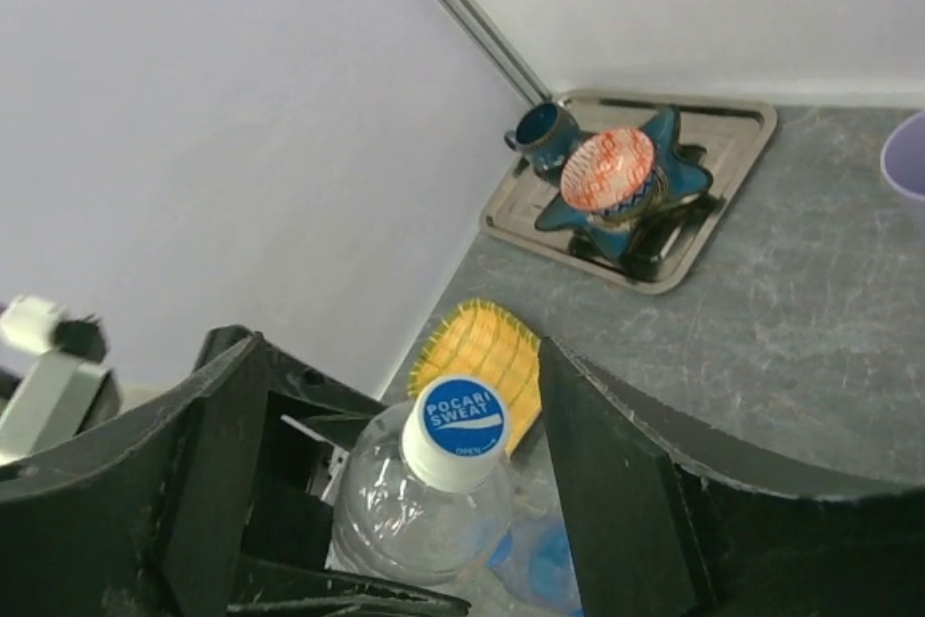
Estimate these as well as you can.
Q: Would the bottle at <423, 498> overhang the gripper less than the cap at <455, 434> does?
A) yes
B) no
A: B)
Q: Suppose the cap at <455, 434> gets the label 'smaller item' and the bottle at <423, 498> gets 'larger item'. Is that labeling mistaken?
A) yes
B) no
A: B)
